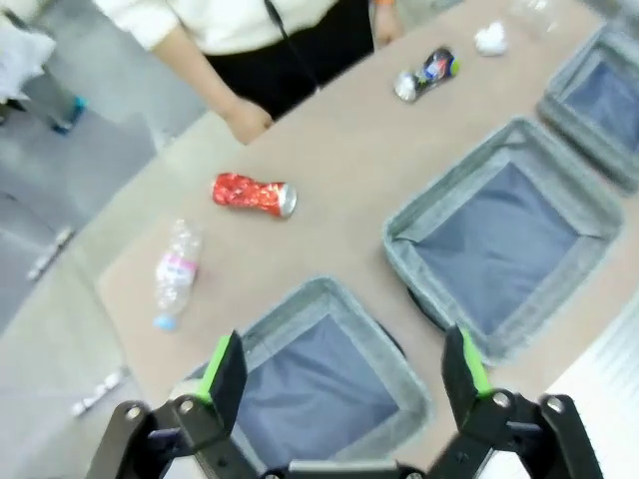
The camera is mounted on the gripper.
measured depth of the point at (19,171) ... 1835mm
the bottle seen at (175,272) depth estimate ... 506mm
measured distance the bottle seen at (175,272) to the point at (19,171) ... 2352mm
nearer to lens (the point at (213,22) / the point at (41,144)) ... the point at (213,22)
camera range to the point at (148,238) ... 597mm
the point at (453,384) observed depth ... 115mm
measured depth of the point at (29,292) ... 1838mm
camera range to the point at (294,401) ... 458mm
